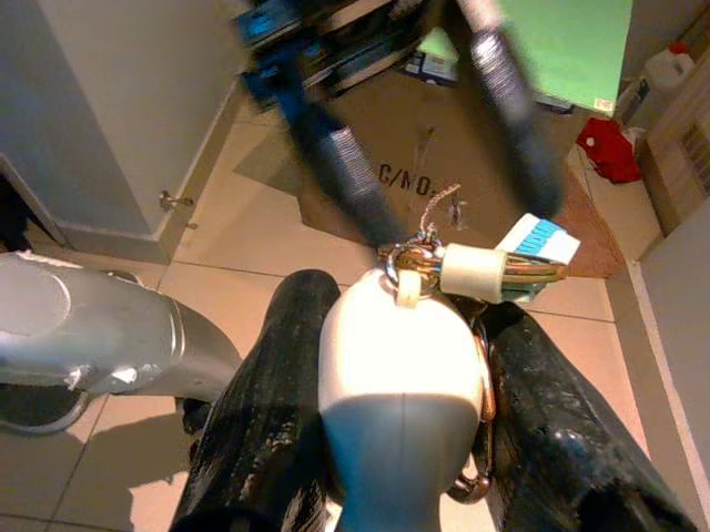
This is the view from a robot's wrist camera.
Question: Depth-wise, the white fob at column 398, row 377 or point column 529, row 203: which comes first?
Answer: I'd say the white fob at column 398, row 377.

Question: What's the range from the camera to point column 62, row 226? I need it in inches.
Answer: Estimated at 37.7in.

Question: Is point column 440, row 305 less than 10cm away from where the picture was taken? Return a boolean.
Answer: true

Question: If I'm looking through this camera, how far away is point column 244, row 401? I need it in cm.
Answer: It's about 6.3cm away.

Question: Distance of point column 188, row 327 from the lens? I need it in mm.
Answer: Around 393mm.

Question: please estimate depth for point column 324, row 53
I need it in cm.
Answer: Depth: 13.3cm.

